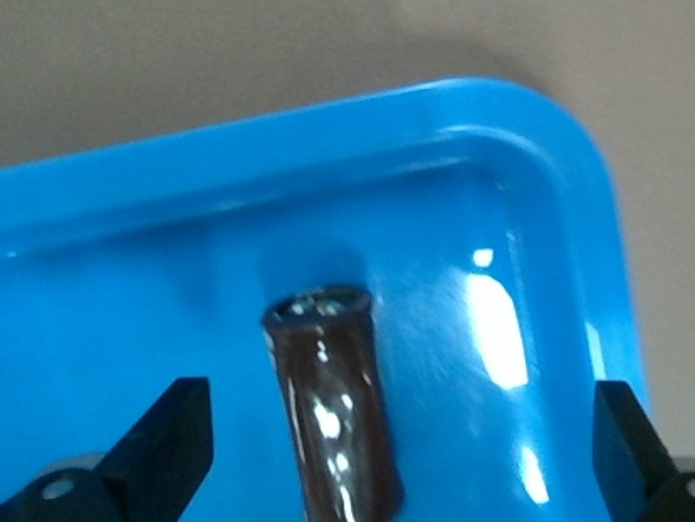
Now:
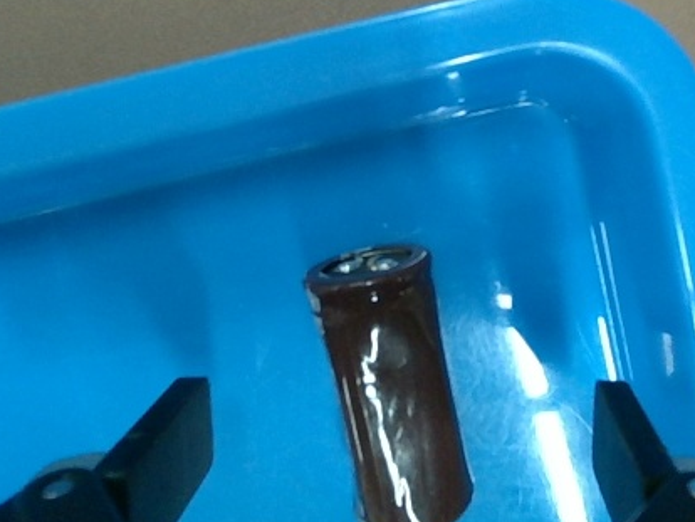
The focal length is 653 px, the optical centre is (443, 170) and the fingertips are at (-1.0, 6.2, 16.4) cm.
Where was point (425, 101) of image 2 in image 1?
[376, 165]
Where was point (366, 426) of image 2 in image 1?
[311, 448]
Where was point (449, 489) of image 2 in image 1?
[382, 498]
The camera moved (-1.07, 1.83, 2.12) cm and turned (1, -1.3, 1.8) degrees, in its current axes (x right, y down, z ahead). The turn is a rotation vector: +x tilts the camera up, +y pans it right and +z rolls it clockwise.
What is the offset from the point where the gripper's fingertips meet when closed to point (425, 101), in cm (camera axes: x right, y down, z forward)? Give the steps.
In image 1: (376, 165)
Lens distortion: small
Corrected for the turn = (376, 165) rotated by (-1, 1.3, -1.8) degrees = (391, 178)
Disparity in y = 178 − 101 = 77 px
Pixels from centre = 178 − 170 = 8 px
Depth = (focal length × move down − pixels from centre × move ahead) ÷ disparity = (653 × 1.83 − 8 × 2.12) ÷ 77 = (1194.99 − 16.96) ÷ 77 = 1178.03 ÷ 77 = 15.3 cm
Right of the camera = (x − centre x) × depth ÷ focal length = (425 − 443) × 15.3 ÷ 653 = -0.4 cm
Down from the camera = (y − centre y) × depth ÷ focal length = (101 − 170) × 15.3 ÷ 653 = -1.6 cm
From the fingertips = (right, down, depth) − fingertips = (-0.4, -1.6, 15.3) − (-1.0, 6.2, 16.4) = (0.6, -7.8, -1.1) cm
Would the fingertips close on that exact spot? no
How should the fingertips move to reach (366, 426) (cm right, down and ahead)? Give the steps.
In image 1: (311, 448)
Lens distortion: small
Corrected for the turn = (311, 448) rotated by (-1, 1.3, -1.8) degrees = (334, 464)
Disparity in y = 464 − 426 = 38 px
Pixels from centre = 464 − 170 = 294 px
Depth = (focal length × move down − pixels from centre × move ahead) ÷ disparity = (653 × 1.83 − 294 × 2.12) ÷ 38 = (1194.99 − 623.28) ÷ 38 = 571.71 ÷ 38 = 15.0 cm
Right of the camera = (x − centre x) × depth ÷ focal length = (366 − 443) × 15.0 ÷ 653 = -1.8 cm
Down from the camera = (y − centre y) × depth ÷ focal length = (426 − 170) × 15.0 ÷ 653 = 5.9 cm
From the fingertips = (right, down, depth) − fingertips = (-1.8, 5.9, 15.0) − (-1.0, 6.2, 16.4) = (-0.8, -0.3, -1.4) cm
Would the fingertips close on that exact spot? yes
